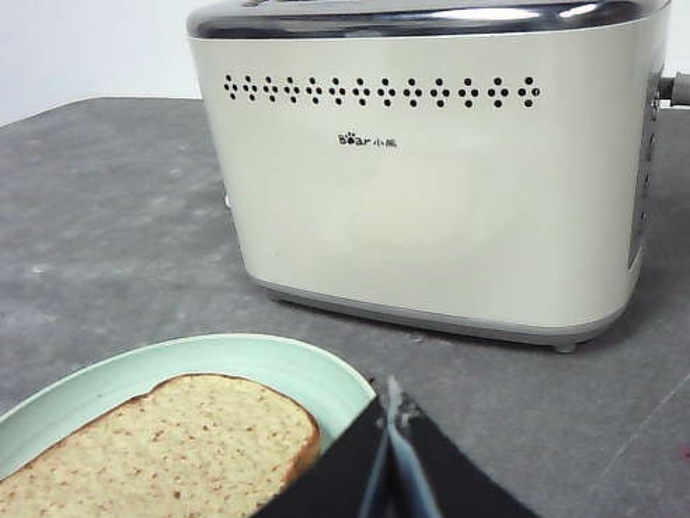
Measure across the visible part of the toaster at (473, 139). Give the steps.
Physical size ~ 23.2 cm
Edge pixels: (206, 109), (649, 160)
Size in the image = sqrt((649 - 206)**2 + (160 - 109)**2) = 446 px
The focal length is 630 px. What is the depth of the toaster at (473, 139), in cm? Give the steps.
Depth = focal length * physical size / size in the image = 630 * 23.2 / 446 = 32.8 cm
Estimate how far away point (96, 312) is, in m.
0.431
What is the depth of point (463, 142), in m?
0.293
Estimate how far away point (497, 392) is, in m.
0.326
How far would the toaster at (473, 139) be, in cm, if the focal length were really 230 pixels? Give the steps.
Depth = focal length * physical size / size in the image = 230 * 23.2 / 446 = 12.0 cm
